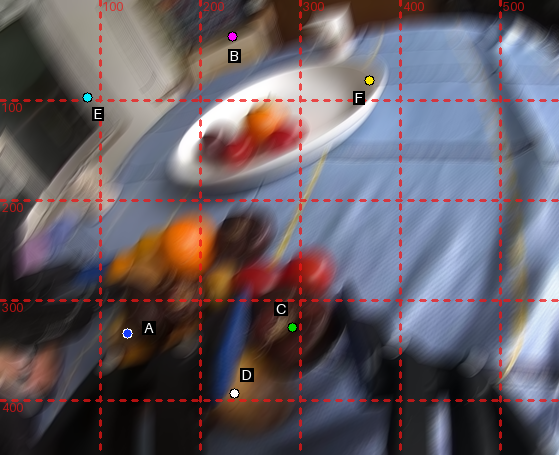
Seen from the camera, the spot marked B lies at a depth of 117.8 centimetres.
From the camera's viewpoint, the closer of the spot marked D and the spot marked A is the spot marked D.
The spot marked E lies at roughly 108.2 centimetres from the camera.
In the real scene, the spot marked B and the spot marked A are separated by 150.7 centimetres, point to point.
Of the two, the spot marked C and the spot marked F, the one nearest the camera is the spot marked C.
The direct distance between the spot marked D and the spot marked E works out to 164.0 centimetres.
